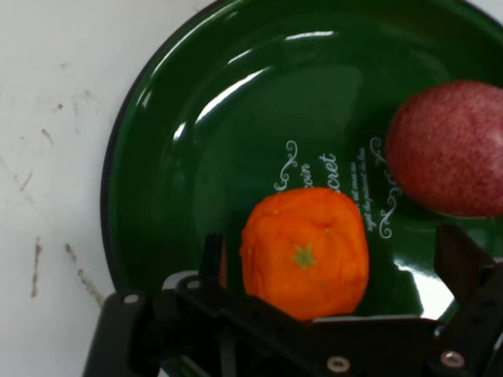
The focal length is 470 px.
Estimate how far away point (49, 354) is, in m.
0.229
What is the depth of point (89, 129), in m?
0.251
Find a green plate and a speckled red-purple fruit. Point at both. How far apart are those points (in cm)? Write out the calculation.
Green plate: at (268, 97), depth ≈ 24.3 cm
Speckled red-purple fruit: at (444, 141), depth ≈ 18.7 cm
Gap in the image plane ≈ 7.2 cm
Depth gap = 24.3 - 18.7 = 5.6 cm
Straight-line distance = sqrt(gap in the image plane^2 + depth gap^2) = sqrt(7.2^2 + 5.6^2) = 9.1 cm
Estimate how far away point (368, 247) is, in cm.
22.7
